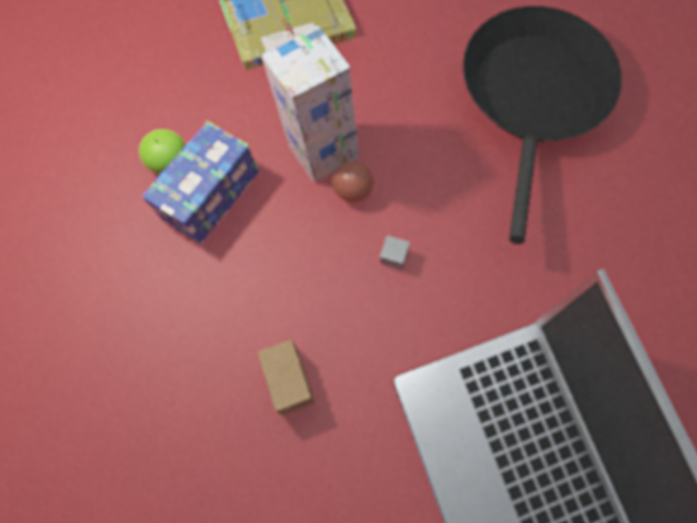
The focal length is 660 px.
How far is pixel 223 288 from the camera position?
906 millimetres

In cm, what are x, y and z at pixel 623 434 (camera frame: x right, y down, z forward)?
(30.7, 19.5, 71.4)

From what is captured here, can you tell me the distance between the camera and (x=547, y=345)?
2.727 feet

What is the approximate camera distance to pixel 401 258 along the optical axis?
870 mm

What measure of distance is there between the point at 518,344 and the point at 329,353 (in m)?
0.244

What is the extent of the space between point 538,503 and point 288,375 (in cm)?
33.5

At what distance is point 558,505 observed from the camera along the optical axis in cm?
77.4

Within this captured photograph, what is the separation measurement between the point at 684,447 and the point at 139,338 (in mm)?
656

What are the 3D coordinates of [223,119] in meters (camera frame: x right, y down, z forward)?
(-0.181, -0.209, 0.992)

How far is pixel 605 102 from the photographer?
935 millimetres

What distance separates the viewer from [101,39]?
1.051 m

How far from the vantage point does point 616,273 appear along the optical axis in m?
0.874

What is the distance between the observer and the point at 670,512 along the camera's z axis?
26.33 inches

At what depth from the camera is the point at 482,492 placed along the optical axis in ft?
2.580

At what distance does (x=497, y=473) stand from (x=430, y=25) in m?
0.677

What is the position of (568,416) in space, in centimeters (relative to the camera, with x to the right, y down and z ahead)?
(27.4, 19.4, 80.5)
